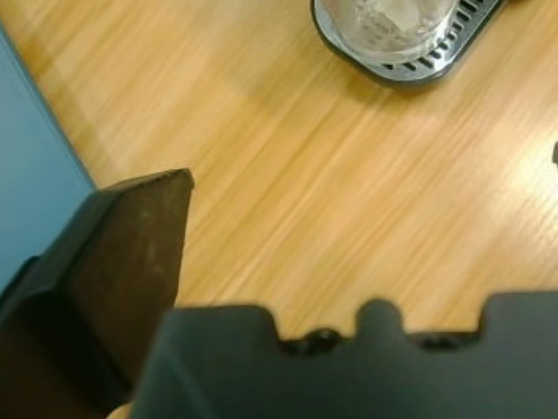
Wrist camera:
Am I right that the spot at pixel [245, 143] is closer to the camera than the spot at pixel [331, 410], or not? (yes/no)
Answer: No
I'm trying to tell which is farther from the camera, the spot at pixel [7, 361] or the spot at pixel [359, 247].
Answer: spot at pixel [359, 247]
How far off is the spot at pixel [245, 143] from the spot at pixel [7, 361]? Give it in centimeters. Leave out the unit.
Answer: 19.8
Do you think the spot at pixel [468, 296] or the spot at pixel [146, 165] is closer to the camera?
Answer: spot at pixel [468, 296]
